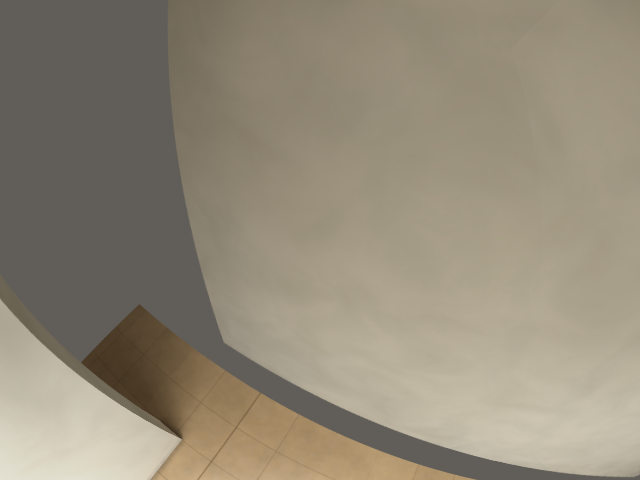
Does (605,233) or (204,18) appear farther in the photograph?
(204,18)

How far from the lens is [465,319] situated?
783mm

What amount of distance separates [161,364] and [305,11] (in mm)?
2197

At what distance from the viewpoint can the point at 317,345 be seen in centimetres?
128.3

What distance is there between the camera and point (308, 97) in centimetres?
62.3

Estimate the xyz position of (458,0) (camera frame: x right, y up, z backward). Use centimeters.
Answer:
(26.2, 45.3, -35.2)

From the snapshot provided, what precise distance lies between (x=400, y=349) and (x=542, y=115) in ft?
3.02

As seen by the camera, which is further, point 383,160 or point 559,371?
point 559,371

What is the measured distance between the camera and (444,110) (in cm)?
50.2

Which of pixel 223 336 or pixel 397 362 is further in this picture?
pixel 223 336

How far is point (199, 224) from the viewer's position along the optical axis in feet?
3.81

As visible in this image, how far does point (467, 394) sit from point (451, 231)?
0.85m

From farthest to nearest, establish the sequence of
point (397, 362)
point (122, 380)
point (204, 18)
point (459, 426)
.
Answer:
point (122, 380)
point (459, 426)
point (397, 362)
point (204, 18)

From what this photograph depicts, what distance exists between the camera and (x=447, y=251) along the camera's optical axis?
688 mm

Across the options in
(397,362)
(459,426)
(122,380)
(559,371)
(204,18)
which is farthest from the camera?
(122,380)

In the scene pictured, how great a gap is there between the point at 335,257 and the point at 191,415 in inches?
61.01

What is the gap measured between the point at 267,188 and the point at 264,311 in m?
0.70

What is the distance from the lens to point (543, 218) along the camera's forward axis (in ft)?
1.67

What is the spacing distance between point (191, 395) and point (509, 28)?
2290 millimetres

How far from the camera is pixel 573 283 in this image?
1.758 ft

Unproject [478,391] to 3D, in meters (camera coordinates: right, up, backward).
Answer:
(0.679, -0.649, -0.958)

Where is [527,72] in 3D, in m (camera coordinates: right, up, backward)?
(0.397, 0.321, -0.370)

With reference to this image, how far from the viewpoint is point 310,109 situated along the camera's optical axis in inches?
25.21
